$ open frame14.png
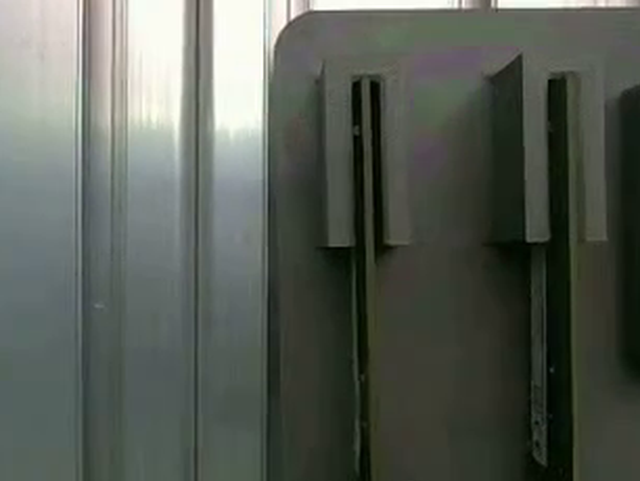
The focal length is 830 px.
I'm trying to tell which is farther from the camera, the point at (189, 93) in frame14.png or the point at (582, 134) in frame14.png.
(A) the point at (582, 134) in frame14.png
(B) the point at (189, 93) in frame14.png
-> B
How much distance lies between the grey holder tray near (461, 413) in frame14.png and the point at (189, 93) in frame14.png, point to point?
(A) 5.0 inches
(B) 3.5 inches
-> B
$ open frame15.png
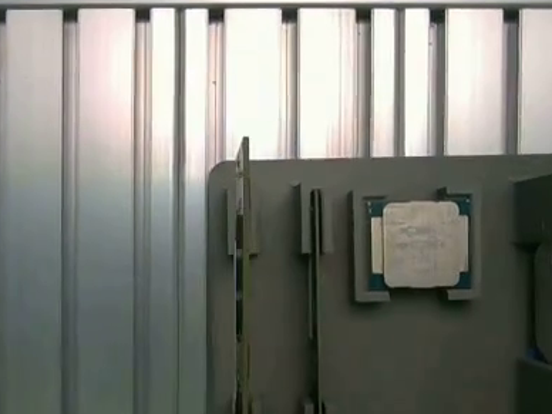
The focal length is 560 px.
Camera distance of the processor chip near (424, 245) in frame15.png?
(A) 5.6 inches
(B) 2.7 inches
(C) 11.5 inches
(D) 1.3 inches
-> C
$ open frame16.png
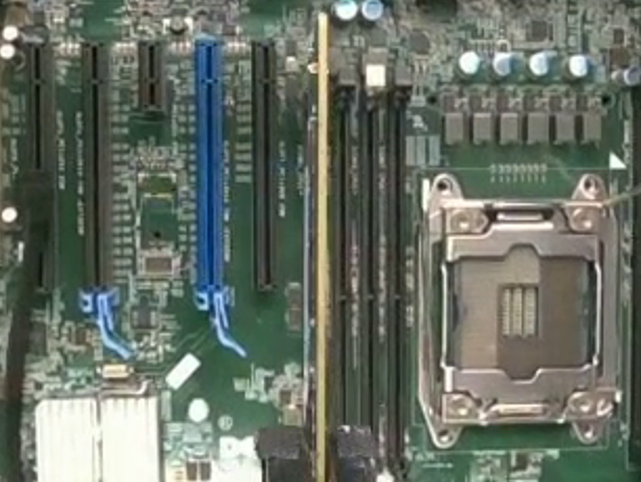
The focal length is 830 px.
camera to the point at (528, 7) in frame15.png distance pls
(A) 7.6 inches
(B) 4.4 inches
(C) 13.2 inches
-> C
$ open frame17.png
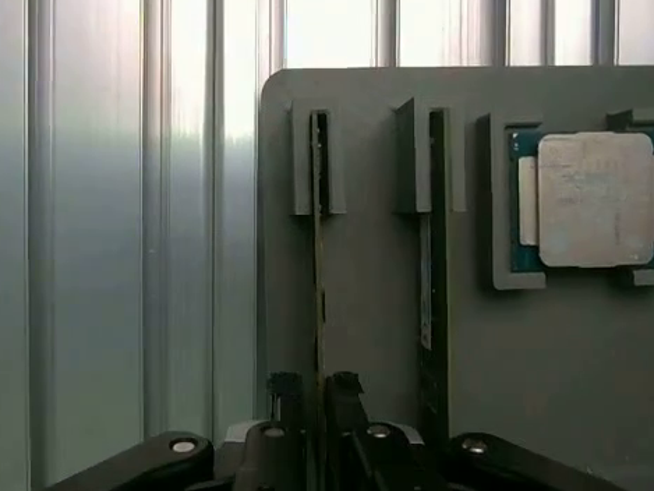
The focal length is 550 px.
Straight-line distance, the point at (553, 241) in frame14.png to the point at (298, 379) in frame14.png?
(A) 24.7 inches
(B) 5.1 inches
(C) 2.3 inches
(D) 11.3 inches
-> C
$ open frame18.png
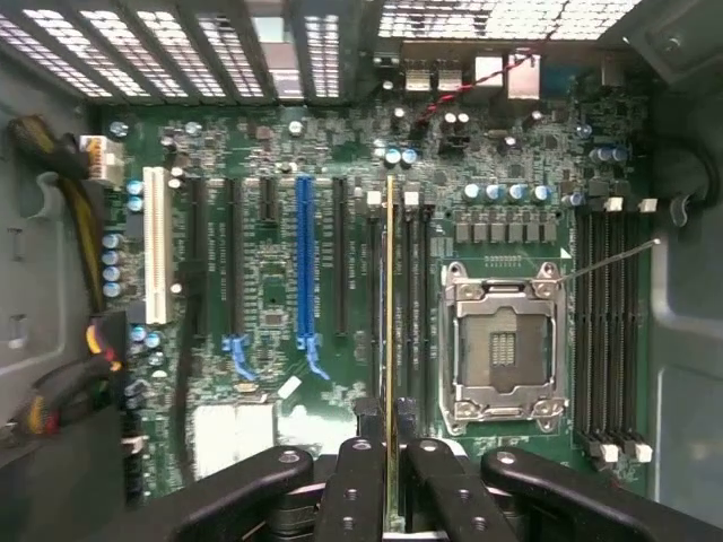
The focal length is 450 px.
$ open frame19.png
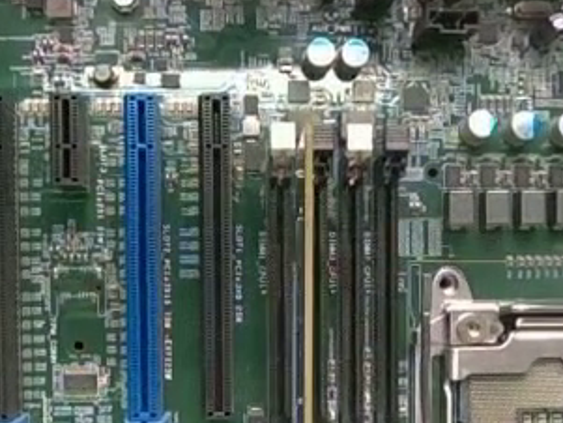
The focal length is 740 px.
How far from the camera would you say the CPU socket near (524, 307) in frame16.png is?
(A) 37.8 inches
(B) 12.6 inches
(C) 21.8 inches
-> B
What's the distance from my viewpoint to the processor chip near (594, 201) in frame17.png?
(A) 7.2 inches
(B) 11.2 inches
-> A
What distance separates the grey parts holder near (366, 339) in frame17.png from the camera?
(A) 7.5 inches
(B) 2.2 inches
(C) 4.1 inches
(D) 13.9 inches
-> A
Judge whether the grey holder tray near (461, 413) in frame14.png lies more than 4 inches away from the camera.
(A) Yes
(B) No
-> A
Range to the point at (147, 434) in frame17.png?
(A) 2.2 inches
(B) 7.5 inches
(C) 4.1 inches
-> B
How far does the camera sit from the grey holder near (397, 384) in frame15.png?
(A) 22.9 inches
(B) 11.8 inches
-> B
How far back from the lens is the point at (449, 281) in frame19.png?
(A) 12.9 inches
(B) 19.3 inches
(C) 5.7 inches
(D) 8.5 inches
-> D
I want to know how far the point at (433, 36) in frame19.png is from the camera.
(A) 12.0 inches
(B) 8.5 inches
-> B
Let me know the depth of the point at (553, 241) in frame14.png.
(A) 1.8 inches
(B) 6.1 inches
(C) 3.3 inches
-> B
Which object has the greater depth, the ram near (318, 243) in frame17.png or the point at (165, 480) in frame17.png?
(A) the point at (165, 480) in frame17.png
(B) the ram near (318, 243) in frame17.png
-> B
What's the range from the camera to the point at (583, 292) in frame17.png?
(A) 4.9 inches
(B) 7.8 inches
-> B
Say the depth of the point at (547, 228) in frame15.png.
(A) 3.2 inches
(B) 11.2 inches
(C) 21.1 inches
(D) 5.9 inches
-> B
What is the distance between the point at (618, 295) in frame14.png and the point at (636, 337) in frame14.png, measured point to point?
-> 0.4 inches
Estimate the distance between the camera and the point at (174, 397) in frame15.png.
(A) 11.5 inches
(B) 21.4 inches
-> A
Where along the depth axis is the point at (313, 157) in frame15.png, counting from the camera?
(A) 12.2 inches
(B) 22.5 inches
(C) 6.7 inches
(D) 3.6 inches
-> A
